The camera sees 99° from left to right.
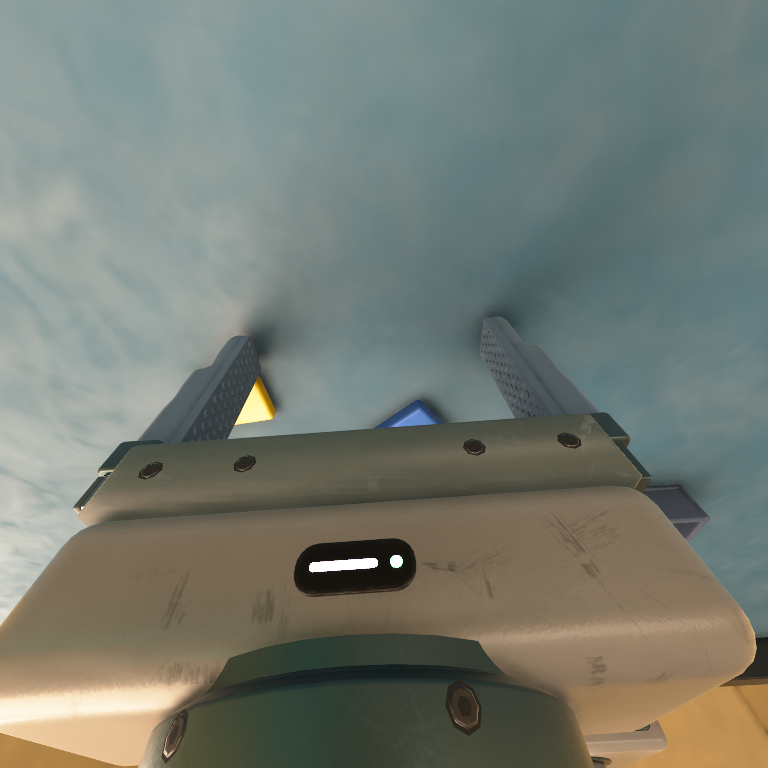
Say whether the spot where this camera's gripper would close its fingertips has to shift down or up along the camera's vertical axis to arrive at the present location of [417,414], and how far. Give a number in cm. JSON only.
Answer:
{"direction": "down", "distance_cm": 3.7}

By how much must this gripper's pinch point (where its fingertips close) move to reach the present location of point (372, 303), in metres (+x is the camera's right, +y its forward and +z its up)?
(0.002, -0.006, 0.019)

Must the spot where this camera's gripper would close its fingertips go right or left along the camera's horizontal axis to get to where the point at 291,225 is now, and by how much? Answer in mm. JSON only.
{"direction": "left", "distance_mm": 31}

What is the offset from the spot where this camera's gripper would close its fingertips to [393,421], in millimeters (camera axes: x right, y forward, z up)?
(13, 28, -41)

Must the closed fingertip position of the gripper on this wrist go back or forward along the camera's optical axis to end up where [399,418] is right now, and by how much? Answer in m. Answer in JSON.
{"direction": "forward", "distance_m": 0.026}

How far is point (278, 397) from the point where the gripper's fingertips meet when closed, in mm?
64

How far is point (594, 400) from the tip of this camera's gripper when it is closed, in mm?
139

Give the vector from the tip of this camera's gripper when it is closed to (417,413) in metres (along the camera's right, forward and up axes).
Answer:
(0.026, 0.021, -0.036)

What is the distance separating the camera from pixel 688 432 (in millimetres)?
211

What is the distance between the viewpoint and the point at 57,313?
6.12 inches

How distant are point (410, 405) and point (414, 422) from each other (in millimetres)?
10

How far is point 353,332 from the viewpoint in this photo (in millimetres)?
165

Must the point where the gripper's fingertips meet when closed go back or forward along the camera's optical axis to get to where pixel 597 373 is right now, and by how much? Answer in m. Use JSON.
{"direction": "forward", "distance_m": 0.021}

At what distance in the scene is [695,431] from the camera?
211mm

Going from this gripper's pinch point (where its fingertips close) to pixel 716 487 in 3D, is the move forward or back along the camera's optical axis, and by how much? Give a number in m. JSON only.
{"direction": "forward", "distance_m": 0.083}

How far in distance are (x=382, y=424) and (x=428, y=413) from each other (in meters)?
0.029

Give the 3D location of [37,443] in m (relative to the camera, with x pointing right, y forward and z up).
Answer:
(-0.214, 0.202, -0.037)

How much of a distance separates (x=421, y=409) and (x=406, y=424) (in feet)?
0.043

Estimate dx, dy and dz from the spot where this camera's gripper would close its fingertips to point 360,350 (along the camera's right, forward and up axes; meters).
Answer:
(-0.005, 0.008, -0.002)

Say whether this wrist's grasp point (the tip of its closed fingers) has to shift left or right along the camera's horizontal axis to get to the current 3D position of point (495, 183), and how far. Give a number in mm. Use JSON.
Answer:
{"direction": "right", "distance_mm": 52}
